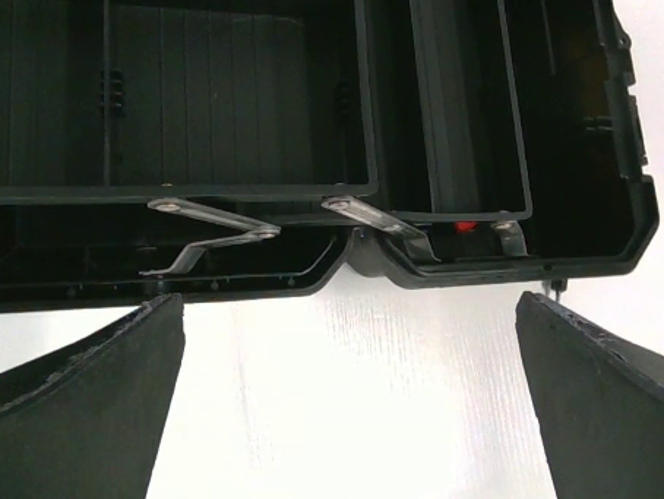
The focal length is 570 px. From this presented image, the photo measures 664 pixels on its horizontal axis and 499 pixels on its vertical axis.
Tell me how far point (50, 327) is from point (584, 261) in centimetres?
33.6

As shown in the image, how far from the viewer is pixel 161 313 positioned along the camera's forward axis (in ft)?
0.435

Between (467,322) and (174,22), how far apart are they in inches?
12.41

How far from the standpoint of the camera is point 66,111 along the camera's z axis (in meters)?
0.221

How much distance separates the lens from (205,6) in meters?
0.237

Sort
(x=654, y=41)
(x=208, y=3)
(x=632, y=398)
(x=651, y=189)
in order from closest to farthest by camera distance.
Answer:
1. (x=632, y=398)
2. (x=208, y=3)
3. (x=651, y=189)
4. (x=654, y=41)

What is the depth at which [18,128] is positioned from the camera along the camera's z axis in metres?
0.215

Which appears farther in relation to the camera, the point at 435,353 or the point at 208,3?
the point at 435,353

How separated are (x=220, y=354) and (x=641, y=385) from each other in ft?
1.074

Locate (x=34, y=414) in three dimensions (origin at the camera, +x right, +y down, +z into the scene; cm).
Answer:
(-4.2, 2.3, 8.2)

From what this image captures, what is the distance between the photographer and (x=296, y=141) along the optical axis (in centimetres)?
24.1

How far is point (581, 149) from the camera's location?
0.419m

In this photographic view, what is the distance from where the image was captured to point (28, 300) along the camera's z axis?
0.264 metres

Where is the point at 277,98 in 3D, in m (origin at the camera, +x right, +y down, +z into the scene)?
(-0.023, -0.064, 0.242)

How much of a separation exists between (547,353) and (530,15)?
42.6cm

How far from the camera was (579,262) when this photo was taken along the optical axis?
0.360 m

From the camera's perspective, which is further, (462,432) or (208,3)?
(462,432)

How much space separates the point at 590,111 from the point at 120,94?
34.1 cm

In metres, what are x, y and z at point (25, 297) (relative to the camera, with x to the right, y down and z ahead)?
(-0.140, 0.022, 0.266)

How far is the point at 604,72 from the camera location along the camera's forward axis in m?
0.406

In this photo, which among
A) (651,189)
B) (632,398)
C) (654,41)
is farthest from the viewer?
(654,41)

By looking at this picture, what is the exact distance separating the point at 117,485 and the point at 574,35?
44.6 centimetres

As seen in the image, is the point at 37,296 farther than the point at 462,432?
No
